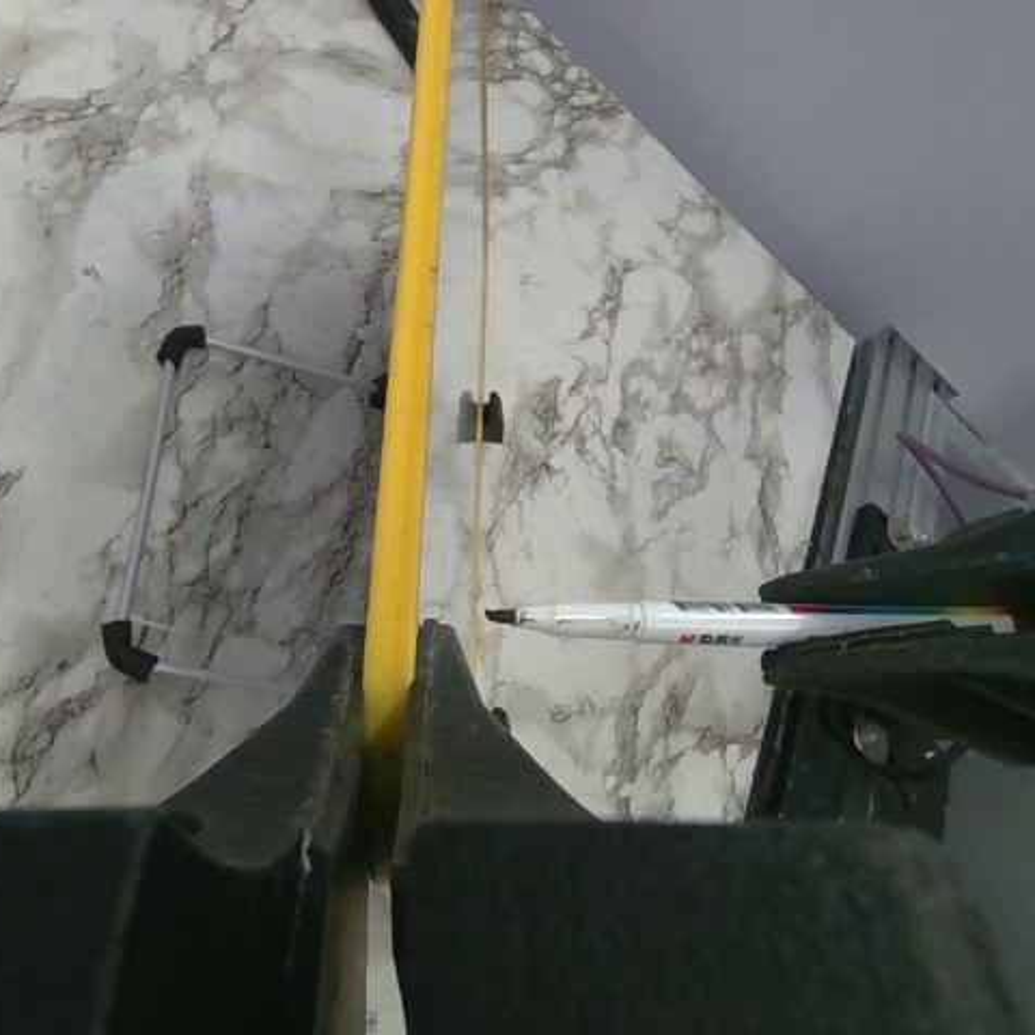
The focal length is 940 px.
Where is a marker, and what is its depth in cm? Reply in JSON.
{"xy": [704, 624], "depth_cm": 20.9}
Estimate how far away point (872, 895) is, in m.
0.032
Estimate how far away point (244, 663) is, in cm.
37.3
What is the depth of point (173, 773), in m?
0.341
